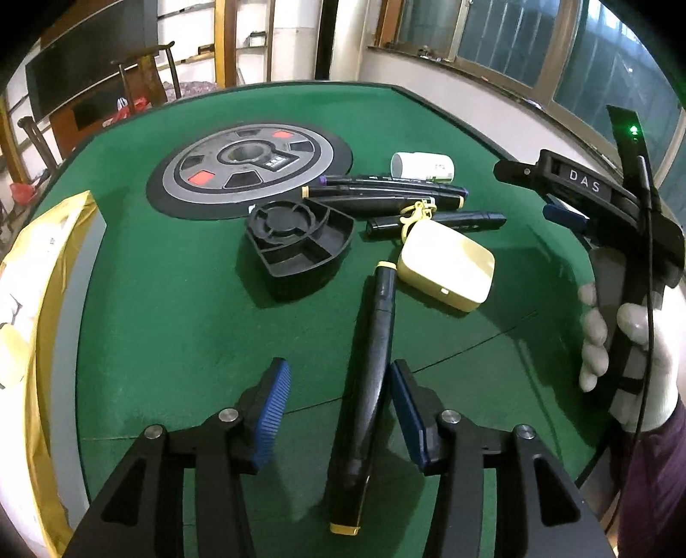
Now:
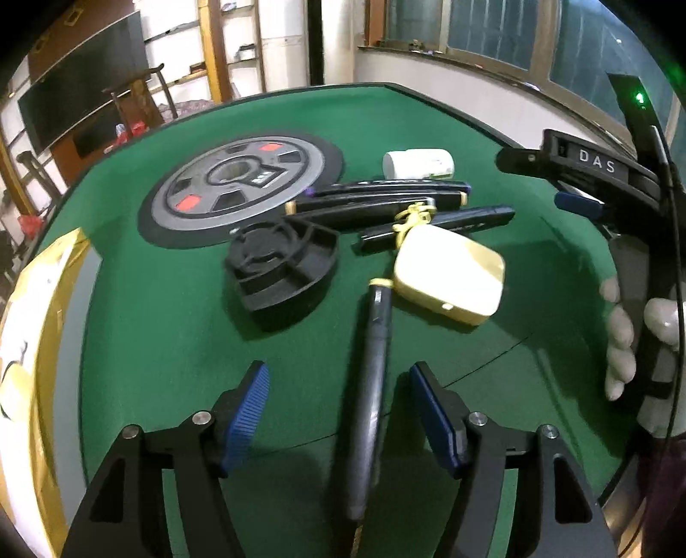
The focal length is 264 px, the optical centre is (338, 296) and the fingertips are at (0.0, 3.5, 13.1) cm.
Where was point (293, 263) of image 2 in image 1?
[312, 240]
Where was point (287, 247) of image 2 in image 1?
[306, 225]
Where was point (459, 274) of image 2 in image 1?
[456, 265]
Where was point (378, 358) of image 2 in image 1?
[385, 328]
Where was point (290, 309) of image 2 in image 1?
[306, 281]
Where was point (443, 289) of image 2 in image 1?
[442, 276]
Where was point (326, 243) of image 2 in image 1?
[340, 226]
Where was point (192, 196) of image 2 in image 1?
[204, 172]
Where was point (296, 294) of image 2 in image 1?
[314, 267]
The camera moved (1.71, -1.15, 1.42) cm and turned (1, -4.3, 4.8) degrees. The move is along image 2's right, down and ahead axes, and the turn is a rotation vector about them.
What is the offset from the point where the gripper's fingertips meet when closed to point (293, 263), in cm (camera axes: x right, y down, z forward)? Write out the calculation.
In image 1: (312, 240)
Lens distortion: small
With the camera's turn undone = (312, 240) rotated by (-1, 4.3, -4.8) degrees = (328, 247)
Parallax in x = 328 - 293 = 35 px
Pixels from centre = 328 - 338 = -10 px
Depth = (focal length · move right - pixels from centre · move ahead) / parallax = (264 · 1.71 - (-10) · 1.42) / 35 = (451.44 - (-14.2)) / 35 = 465.64 / 35 = 13.3 cm
Right of the camera = (x - centre x) · depth / focal length = (293 - 338) · 13.3 / 264 = -2.3 cm
Down from the camera = (y - centre y) · depth / focal length = (263 - 296) · 13.3 / 264 = -1.7 cm
From the fingertips = (right, down, depth) - fingertips = (-2.3, -1.7, 13.3) - (0.0, 3.5, 13.1) = (-2.3, -5.2, 0.2) cm
Would the fingertips close on that exact spot? no
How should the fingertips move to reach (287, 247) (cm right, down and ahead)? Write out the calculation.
In image 1: (306, 225)
Lens distortion: small
With the camera's turn undone = (306, 225) rotated by (-1, 4.3, -4.8) degrees = (320, 232)
Parallax in x = 320 - 287 = 33 px
Pixels from centre = 320 - 338 = -18 px
Depth = (focal length · move right - pixels from centre · move ahead) / parallax = (264 · 1.71 - (-18) · 1.42) / 33 = (451.44 - (-25.56)) / 33 = 477 / 33 = 14.5 cm
Right of the camera = (x - centre x) · depth / focal length = (287 - 338) · 14.5 / 264 = -2.8 cm
Down from the camera = (y - centre y) · depth / focal length = (247 - 296) · 14.5 / 264 = -2.7 cm
From the fingertips = (right, down, depth) - fingertips = (-2.8, -2.7, 14.5) - (0.0, 3.5, 13.1) = (-2.8, -6.2, 1.4) cm
Would the fingertips close on that exact spot? no
